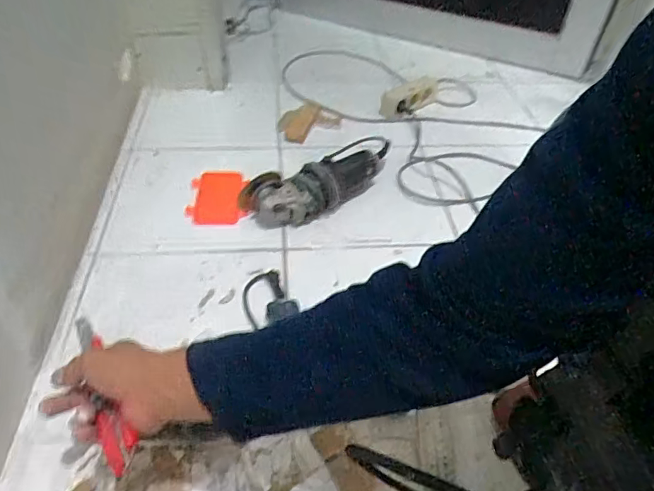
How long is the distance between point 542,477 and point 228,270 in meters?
0.563

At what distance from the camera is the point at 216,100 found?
115.6cm

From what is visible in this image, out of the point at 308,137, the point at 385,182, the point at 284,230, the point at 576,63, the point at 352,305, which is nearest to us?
the point at 352,305

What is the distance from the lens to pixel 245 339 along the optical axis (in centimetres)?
39.2

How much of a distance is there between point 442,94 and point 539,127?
9.60 inches

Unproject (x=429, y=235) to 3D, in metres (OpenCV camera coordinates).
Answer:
(0.216, -0.022, 1.019)

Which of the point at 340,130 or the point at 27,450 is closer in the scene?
the point at 27,450

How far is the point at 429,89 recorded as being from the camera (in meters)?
1.149

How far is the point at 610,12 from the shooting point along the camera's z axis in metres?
1.164

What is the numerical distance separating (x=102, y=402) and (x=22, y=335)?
23.6 cm

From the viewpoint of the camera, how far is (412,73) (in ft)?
4.132

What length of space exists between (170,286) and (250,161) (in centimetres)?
37.6

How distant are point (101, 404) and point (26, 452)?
19.6cm

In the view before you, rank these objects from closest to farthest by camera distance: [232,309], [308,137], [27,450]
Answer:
[27,450] < [232,309] < [308,137]

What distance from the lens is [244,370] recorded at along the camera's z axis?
38.8 centimetres

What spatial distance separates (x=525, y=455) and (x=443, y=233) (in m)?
0.761

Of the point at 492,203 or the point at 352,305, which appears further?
the point at 352,305

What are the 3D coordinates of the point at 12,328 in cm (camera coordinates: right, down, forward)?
(-37.9, 10.0, 58.1)

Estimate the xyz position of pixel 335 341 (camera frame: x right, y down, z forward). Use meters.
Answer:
(0.006, 0.073, 0.364)

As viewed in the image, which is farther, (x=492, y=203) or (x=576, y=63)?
(x=576, y=63)

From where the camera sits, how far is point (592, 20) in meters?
1.187

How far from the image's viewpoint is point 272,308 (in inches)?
27.03

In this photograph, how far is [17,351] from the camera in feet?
1.927
